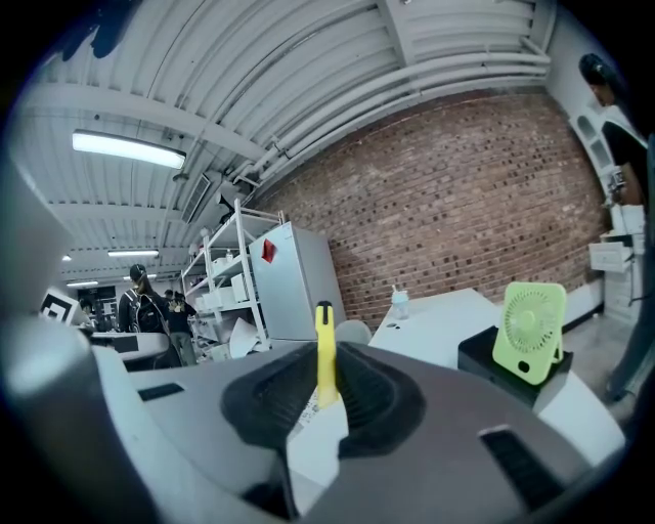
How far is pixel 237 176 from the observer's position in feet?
5.371

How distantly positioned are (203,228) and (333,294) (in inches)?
83.28

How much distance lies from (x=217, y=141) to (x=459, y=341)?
234.5cm

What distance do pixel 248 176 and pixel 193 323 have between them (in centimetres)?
310.8

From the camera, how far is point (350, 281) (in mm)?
1495

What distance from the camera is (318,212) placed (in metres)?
1.632

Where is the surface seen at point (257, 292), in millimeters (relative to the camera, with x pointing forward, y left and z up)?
(1294, 628, -233)

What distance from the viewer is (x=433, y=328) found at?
1.897 ft

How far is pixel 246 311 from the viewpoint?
2.165 meters

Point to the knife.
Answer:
[325,353]

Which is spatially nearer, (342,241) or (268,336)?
(268,336)

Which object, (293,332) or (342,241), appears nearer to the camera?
(293,332)

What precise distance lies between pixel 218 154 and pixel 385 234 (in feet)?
7.342

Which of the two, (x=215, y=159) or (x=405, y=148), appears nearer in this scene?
(x=405, y=148)

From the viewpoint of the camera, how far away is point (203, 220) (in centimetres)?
225.8

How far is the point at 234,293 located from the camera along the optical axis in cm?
145.2

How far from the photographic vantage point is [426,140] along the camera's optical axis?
41.13 inches

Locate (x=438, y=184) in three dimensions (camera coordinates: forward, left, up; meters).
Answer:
(1.054, -0.921, 0.680)
